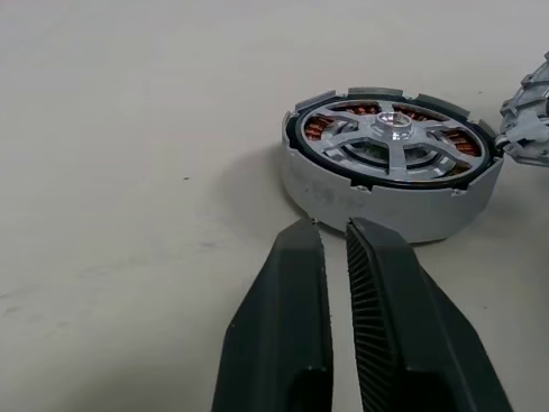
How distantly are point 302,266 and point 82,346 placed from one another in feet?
0.288

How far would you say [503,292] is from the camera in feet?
0.507

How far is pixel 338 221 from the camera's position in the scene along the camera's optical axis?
171 millimetres

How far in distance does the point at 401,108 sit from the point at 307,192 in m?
0.073

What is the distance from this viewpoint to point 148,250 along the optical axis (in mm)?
163

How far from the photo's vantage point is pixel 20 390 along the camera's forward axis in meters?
0.119

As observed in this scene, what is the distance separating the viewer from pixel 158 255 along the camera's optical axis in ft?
0.529

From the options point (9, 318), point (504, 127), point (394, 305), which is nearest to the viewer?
point (394, 305)

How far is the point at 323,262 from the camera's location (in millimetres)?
77

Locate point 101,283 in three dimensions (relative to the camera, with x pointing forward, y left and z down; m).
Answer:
(0.150, 0.057, 0.026)

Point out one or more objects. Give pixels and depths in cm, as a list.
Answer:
- motor housing (391, 164): 16.8 cm
- spoked rotor (393, 133): 18.7 cm

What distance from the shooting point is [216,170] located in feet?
0.681

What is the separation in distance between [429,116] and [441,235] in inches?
2.60

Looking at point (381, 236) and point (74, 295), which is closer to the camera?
point (381, 236)

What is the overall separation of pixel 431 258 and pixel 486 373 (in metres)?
0.112

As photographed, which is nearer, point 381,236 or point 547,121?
point 381,236

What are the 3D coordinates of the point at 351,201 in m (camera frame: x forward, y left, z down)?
(0.163, -0.029, -0.001)

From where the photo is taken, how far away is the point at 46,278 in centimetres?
15.1
